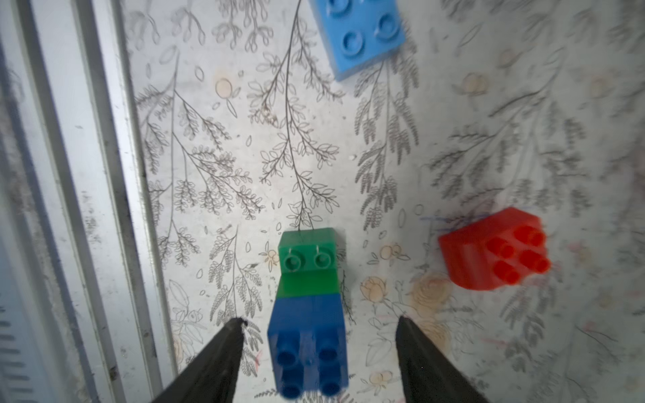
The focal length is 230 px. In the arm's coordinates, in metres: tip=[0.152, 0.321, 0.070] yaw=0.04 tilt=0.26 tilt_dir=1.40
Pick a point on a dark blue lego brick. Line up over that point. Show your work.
Dark blue lego brick: pixel (307, 345)
Going straight down, the gripper lands at: (320, 330)
Gap right in the image ≈ -0.005 m
Gap up in the image ≈ 0.000 m
Image right, in the arm's axes = (cos(yaw), sin(yaw)) = (cos(0.04), sin(0.04)) = (0.999, 0.040)
Image up, in the arm's axes = (-sin(yaw), cos(yaw)) = (-0.040, 0.999)
Move = gap right · image right + gap up · image up = -0.005 · (0.999, 0.040) + 0.000 · (-0.040, 0.999) = (-0.005, 0.000) m
Goal = tip + move = (0.152, 0.321) + (-0.005, 0.000) = (0.147, 0.321) m
Length of the move = √((-0.005)² + 0.000²) = 0.005 m
Lined up already (within 0.02 m)? 0.005 < 0.02, so yes
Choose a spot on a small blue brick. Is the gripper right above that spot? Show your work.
Small blue brick: pixel (359, 26)
Going straight down, the gripper lands at: (320, 330)
Gap right in the image ≈ 0.018 m
Gap up in the image ≈ 0.118 m
Image right, in the arm's axes = (cos(yaw), sin(yaw)) = (cos(0.04), sin(0.04)) = (0.999, 0.040)
Image up, in the arm's axes = (-sin(yaw), cos(yaw)) = (-0.040, 0.999)
Move = gap right · image right + gap up · image up = 0.018 · (0.999, 0.040) + 0.118 · (-0.040, 0.999) = (0.013, 0.119) m
Goal = tip + move = (0.152, 0.321) + (0.013, 0.119) = (0.165, 0.440) m
Length of the move = √(0.013² + 0.119²) = 0.120 m
Lined up (within 0.02 m)? 0.120 ≥ 0.02, so no
